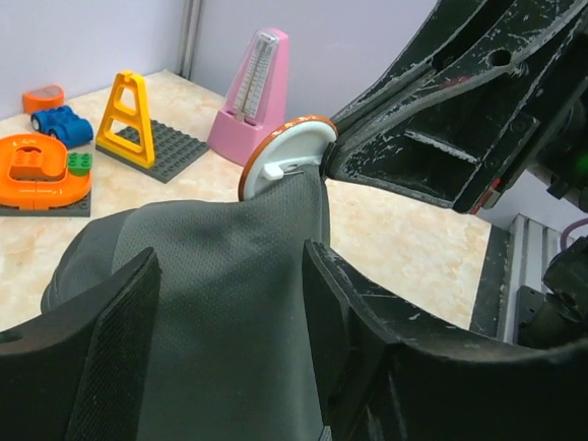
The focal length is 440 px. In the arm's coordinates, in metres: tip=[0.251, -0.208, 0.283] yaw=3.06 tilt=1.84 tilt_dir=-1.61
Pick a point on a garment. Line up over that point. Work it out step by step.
Garment: pixel (230, 384)
Going straight down, the gripper lands at: (235, 254)
Gap right in the image: about 0.005 m
Gap up in the image: about -0.023 m
Image right, in the arm's axes = (cos(yaw), sin(yaw)) = (cos(3.06), sin(3.06)) = (-0.997, 0.082)
Image up, in the arm's axes = (-sin(yaw), cos(yaw)) = (-0.082, -0.997)
Move = gap right * image right + gap up * image up = 0.005 * (-0.997, 0.082) + (-0.023) * (-0.082, -0.997) = (-0.003, 0.023) m
Target = tip + move = (0.251, -0.208) + (-0.003, 0.023) = (0.248, -0.185) m
Length of the move = sqrt((-0.003)^2 + 0.023^2) = 0.023 m
Lined up before the move (within 0.02 m)? 0.023 >= 0.02, so no
